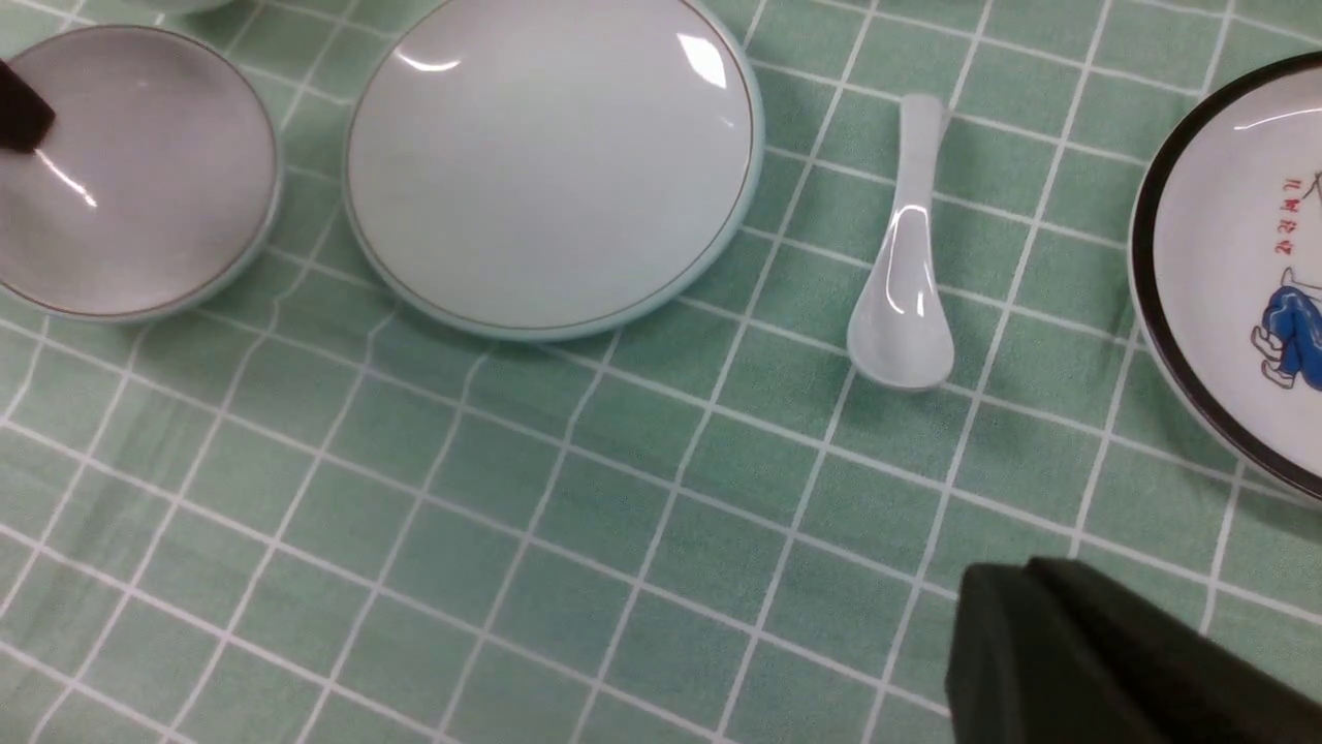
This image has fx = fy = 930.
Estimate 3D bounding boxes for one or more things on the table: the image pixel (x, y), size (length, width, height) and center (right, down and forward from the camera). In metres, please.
1. white spoon: [899, 334]; [0.128, 0.038, 0.016]; [0.098, -0.055, 0.379] m

